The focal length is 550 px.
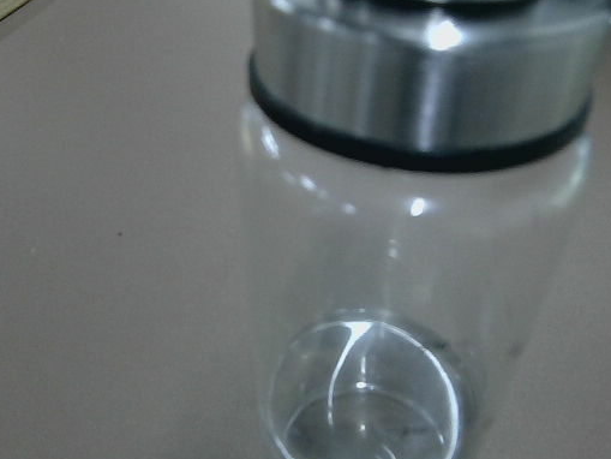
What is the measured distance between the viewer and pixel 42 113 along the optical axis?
1.157ft

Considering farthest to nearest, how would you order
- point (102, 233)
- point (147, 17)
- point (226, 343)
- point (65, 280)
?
point (147, 17) > point (102, 233) > point (65, 280) > point (226, 343)

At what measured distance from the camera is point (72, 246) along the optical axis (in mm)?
267

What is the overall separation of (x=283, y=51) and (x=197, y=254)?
0.335ft

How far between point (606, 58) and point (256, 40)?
0.929 feet

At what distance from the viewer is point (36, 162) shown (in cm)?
31.5

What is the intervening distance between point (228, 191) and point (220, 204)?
0.01 metres

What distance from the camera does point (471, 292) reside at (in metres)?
0.25

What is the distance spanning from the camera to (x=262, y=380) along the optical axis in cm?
21.7

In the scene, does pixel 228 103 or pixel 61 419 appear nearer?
pixel 61 419

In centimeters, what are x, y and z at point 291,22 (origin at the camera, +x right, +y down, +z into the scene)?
(-0.6, -9.1, 24.0)

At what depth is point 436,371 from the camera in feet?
0.72

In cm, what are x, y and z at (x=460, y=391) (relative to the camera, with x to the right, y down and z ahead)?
(6.0, 6.2, 21.4)

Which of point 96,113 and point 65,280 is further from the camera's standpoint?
point 96,113

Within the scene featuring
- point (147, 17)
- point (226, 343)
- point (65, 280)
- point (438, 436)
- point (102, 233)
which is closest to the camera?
point (438, 436)

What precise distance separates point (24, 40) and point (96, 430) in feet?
1.12

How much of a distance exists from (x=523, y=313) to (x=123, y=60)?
325 mm

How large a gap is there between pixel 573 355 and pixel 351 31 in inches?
6.22

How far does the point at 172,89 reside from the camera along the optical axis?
378 mm

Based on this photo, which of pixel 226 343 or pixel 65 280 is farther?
pixel 65 280

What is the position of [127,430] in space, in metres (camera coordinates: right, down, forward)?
(-0.062, 0.070, 0.200)

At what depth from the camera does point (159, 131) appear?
0.34m

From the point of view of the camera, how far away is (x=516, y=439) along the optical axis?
0.20 metres
